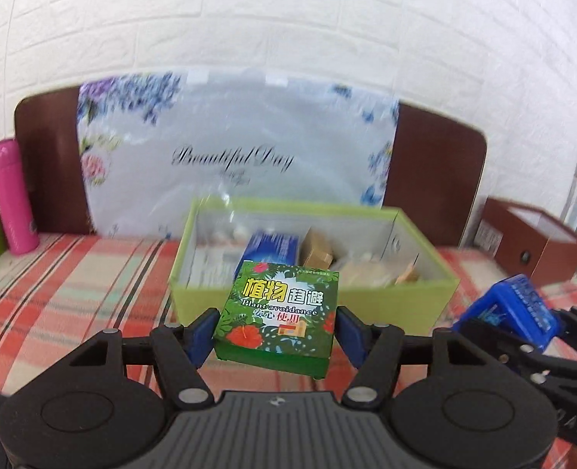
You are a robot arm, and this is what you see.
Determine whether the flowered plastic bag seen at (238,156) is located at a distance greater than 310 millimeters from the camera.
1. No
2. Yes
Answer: 2
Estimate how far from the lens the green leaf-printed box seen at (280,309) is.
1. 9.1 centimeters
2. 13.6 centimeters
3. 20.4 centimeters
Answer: 2
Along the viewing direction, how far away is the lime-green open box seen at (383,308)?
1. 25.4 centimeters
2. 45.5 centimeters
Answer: 1
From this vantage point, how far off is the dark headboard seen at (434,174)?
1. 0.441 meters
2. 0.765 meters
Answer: 1
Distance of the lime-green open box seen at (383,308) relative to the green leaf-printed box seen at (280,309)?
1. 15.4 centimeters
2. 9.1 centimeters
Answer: 1
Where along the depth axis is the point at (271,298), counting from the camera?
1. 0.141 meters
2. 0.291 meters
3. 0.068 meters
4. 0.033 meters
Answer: 1
